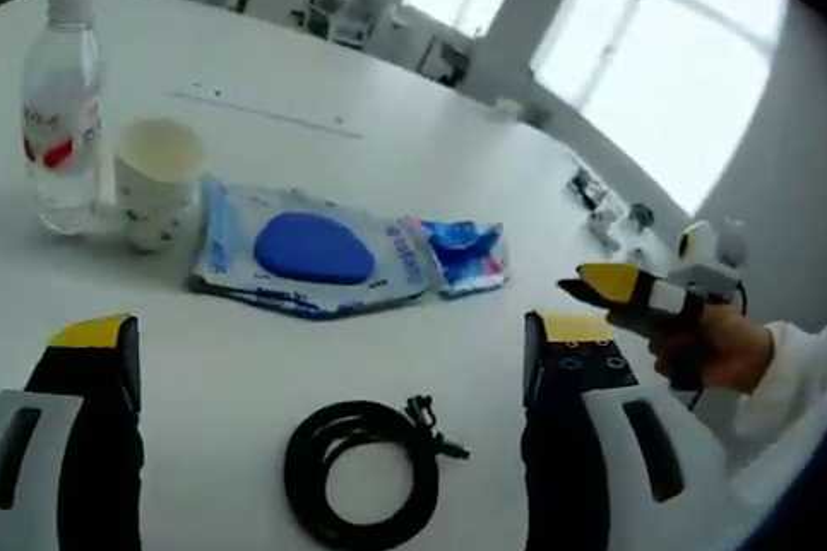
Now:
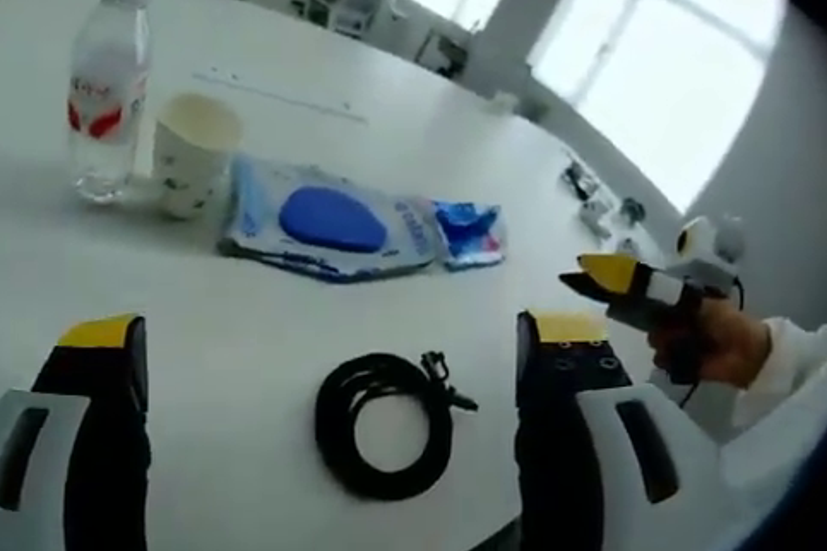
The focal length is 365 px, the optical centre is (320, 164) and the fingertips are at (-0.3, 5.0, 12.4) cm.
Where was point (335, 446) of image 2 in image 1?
[305, 500]
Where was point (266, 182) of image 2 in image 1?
[241, 210]
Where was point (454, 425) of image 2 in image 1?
[441, 472]
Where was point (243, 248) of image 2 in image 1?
[212, 285]
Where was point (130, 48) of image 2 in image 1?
[78, 73]
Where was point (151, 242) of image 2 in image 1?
[118, 276]
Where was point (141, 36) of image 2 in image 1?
[88, 59]
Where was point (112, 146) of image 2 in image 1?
[68, 176]
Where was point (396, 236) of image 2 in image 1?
[385, 265]
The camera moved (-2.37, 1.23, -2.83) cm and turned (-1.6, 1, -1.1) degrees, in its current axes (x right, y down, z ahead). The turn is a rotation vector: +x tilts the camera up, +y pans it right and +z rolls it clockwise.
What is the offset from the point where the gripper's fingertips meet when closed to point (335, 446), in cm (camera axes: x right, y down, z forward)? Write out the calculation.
Same point in image 1: (305, 500)
Lens distortion: too large to triangulate
Estimated depth ≈ 17.0 cm
Right of the camera ≈ 0.9 cm
Down from the camera ≈ 16.9 cm
Offset = (right, down, depth) - fingertips = (0.9, 16.9, 17.0) - (-0.3, 5.0, 12.4) = (1.2, 11.9, 4.6) cm
Between the fingers? no
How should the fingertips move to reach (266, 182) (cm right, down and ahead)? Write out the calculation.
Same point in image 1: (241, 210)
Lens distortion: small
With the camera's turn undone = (241, 210) rotated by (1.6, -1, 1.1) degrees = (234, 198)
Shift in x = 234 - 266 = -32 px
Pixels from centre = 234 - 320 = -86 px
Depth = (focal length · move right - pixels from centre · move ahead) / shift = (365 · (-2.37) - (-86) · (-2.83)) / (-32) = (-865.05 - 243.38) / (-32) = -1108.43 / (-32) = 34.6 cm
Right of the camera = (x - centre x) · depth / focal length = (266 - 320) · 34.6 / 365 = -5.1 cm
Down from the camera = (y - centre y) · depth / focal length = (182 - 164) · 34.6 / 365 = 1.7 cm
Offset = (right, down, depth) - fingertips = (-5.1, 1.7, 34.6) - (-0.3, 5.0, 12.4) = (-4.8, -3.3, 22.2) cm
Between the fingers? no
